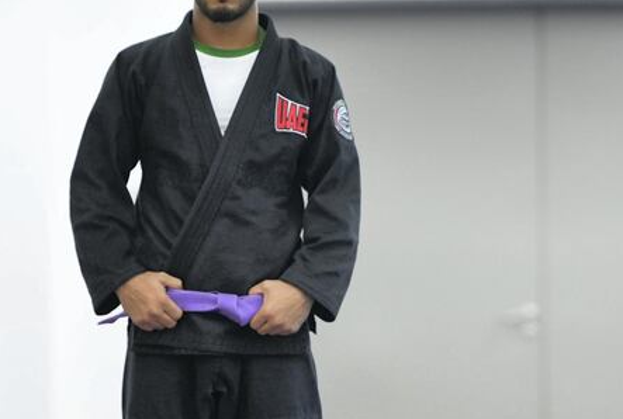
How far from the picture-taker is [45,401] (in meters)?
10.9

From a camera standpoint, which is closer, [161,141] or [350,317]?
[161,141]

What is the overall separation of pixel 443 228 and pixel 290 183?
6.79 metres

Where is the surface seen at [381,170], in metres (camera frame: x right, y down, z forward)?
(0.29, -0.16, 11.46)

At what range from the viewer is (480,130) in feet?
37.6

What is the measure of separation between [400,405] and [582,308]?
0.85 meters

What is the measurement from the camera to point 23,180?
1096 cm

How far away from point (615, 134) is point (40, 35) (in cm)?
241

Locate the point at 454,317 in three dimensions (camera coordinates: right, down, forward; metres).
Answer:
(0.59, 0.44, 11.39)

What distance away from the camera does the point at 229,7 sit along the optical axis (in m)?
4.56

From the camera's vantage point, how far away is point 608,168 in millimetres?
11493

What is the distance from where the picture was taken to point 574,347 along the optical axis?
11426 millimetres

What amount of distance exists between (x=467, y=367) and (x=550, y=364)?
0.34 meters

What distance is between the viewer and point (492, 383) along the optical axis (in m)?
11.4

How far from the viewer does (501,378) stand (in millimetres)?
11383

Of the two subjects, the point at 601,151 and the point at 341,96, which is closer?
the point at 341,96

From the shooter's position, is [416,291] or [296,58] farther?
[416,291]

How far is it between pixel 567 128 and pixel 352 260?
6.89 m

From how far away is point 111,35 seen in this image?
11.2 metres

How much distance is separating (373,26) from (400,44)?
0.14 meters

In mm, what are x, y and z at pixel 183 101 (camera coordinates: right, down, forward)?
(-210, -177, 4572)
